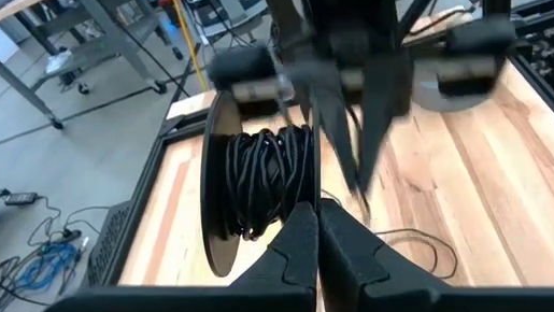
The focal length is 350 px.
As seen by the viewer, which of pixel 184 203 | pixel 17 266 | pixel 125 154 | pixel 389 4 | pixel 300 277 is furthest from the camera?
pixel 125 154

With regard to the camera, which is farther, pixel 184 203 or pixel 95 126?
pixel 95 126

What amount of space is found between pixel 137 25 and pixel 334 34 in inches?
132.05

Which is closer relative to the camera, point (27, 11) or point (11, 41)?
point (27, 11)

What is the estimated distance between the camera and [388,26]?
8.37 inches

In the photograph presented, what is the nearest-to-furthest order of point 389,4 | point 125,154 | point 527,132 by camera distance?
point 389,4 → point 527,132 → point 125,154

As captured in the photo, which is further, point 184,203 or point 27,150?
point 27,150

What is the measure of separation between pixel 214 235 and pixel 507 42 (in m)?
0.188

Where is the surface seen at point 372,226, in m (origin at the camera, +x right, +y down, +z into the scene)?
(0.134, 0.099, 0.484)

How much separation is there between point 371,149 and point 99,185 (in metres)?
2.456

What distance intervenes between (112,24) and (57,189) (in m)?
1.266

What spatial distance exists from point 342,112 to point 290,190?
94 millimetres

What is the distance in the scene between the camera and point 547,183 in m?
0.426

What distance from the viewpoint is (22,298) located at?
1.844m

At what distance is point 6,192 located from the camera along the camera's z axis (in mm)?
2600

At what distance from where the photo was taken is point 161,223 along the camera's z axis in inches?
26.08

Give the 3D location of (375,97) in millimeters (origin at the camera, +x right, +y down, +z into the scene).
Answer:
(58, -34, 202)

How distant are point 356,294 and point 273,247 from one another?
0.062 feet

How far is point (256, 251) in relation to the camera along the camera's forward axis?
0.539 m

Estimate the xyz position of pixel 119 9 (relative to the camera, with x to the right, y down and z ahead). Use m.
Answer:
(-1.462, -1.369, 3.270)

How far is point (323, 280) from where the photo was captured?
0.087m

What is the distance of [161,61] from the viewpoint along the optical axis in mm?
3314

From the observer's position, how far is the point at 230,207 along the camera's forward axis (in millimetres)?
133
